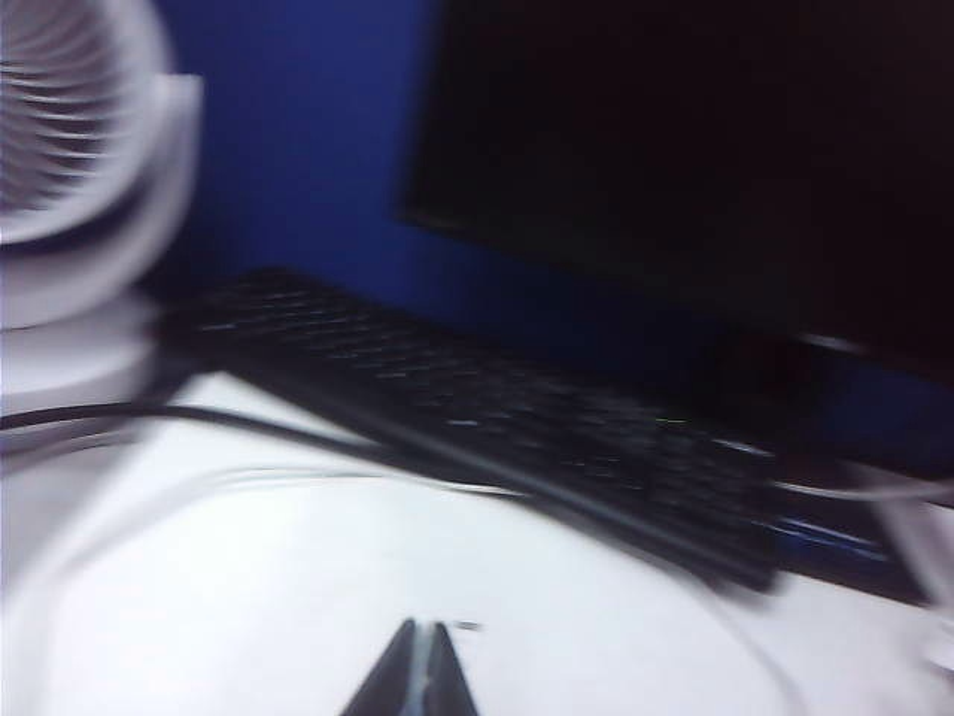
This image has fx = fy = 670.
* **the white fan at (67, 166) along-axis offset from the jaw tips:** 314 mm.
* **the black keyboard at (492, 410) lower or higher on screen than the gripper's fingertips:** Higher.
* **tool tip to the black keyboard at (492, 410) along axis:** 327 mm.
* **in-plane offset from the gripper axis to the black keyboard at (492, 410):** Right by 8 mm / down by 178 mm.
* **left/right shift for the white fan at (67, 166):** Left by 227 mm.
